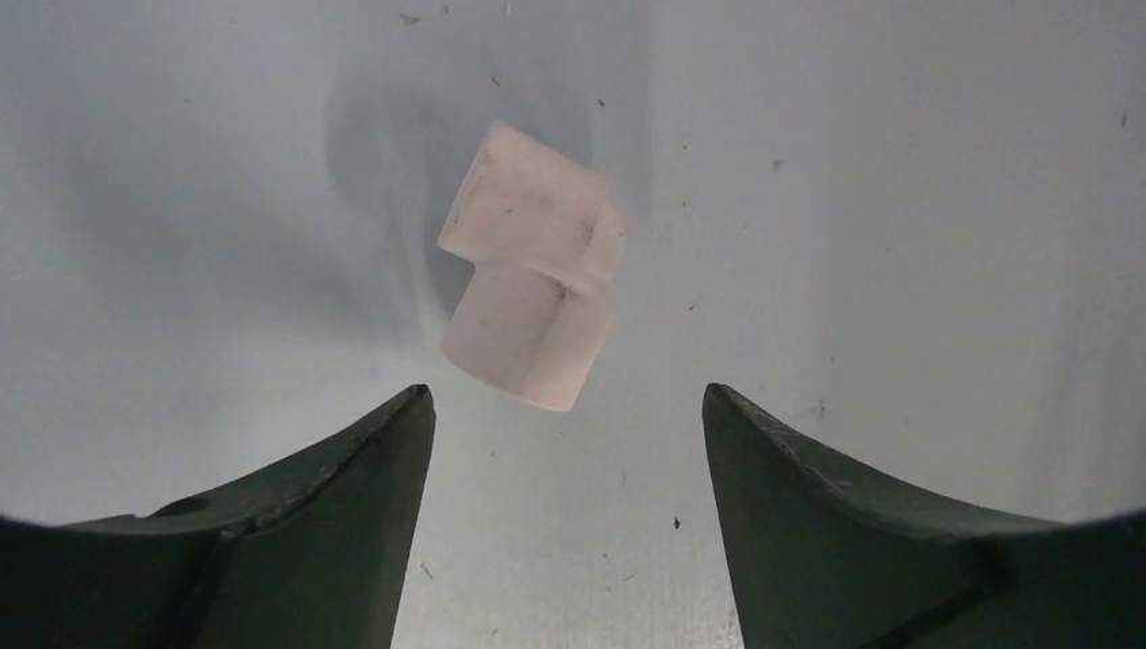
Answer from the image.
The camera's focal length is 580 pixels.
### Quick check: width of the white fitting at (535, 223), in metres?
Around 0.043 m, I'd say.

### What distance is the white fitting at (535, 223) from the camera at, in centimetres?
The depth is 13.1 cm.

